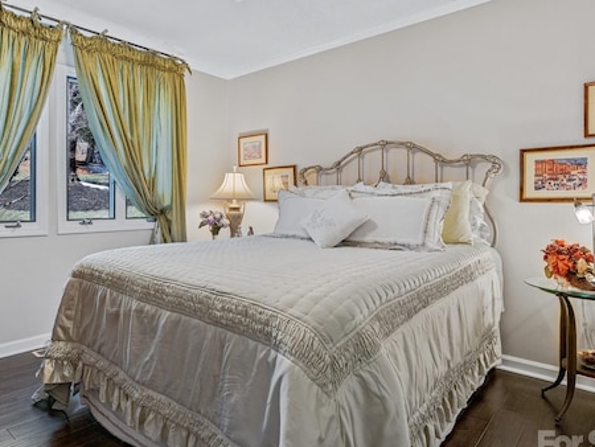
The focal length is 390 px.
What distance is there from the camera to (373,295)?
4.94 feet

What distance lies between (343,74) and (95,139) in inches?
91.0

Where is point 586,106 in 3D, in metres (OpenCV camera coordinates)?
(1.78, -0.74, 2.63)

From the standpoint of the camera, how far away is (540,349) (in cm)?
291

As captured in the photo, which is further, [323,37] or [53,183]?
[323,37]

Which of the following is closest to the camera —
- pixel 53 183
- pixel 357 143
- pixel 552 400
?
pixel 552 400

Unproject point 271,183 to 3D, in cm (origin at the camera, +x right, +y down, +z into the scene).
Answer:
(-29, -44, 417)

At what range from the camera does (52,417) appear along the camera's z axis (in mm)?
2045

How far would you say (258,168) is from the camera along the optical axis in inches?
172

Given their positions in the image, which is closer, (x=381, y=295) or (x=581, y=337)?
(x=381, y=295)

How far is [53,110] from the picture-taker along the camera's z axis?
9.72 ft

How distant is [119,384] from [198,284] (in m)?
0.69

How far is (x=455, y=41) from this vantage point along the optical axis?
3079 millimetres

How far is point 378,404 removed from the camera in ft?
4.25

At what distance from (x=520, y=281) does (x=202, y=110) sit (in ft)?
10.9

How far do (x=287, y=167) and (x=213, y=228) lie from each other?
0.98 metres

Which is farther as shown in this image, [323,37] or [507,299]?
[323,37]

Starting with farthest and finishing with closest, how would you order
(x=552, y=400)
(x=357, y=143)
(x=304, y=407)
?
(x=357, y=143), (x=552, y=400), (x=304, y=407)

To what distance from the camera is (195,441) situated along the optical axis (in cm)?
148

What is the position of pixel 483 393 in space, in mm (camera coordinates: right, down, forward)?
(1087, 1000, 2607)

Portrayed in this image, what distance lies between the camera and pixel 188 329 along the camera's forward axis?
1506 mm

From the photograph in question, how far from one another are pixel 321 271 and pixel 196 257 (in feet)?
2.38

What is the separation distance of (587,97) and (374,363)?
236 centimetres
